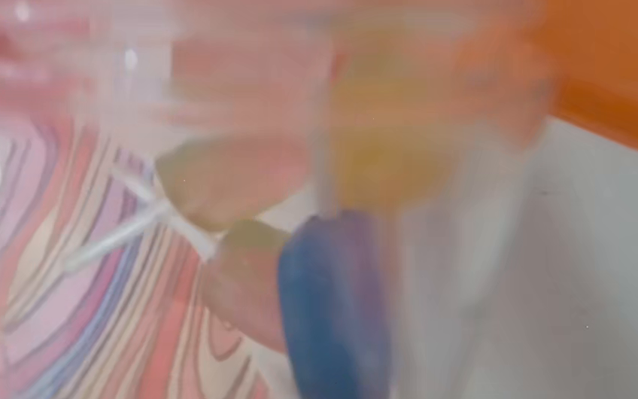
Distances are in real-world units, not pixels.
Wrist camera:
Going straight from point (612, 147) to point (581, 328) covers 7.5 centimeters.
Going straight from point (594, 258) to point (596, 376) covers 5.4 centimeters.
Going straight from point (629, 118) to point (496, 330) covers 11.4 centimeters.
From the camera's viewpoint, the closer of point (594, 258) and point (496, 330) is point (594, 258).
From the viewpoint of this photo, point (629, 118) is 16.6 centimeters away.
